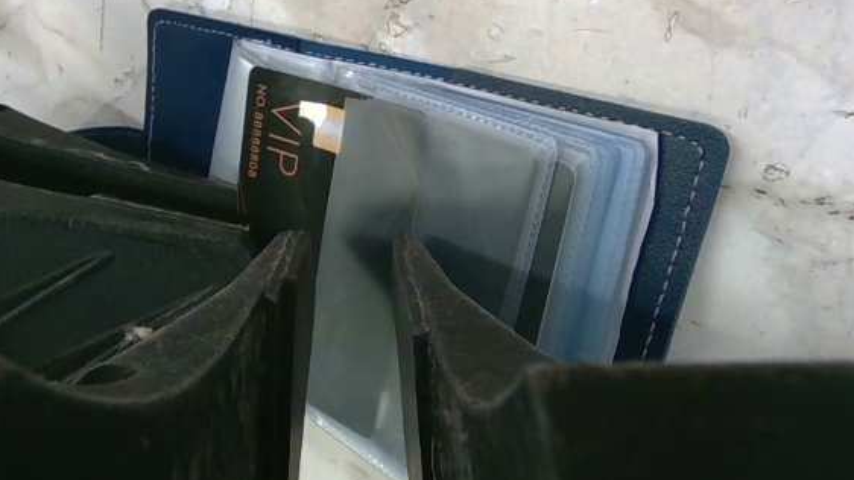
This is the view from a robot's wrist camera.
**In which direction and by how much should the end effector translate sideways to align with the black card seen at [281, 161] in m? Positive means right.**
-0.019

**What lateral correction lines the TCP up with the holder seen at [676, 192] in m? Use signs: + is right.**
0.062

**how far ahead along the gripper direction is the black card seen at [281, 161]
Give it in m.**
0.029

**distance camera the holder seen at [676, 192]
Give it in m.**
0.124

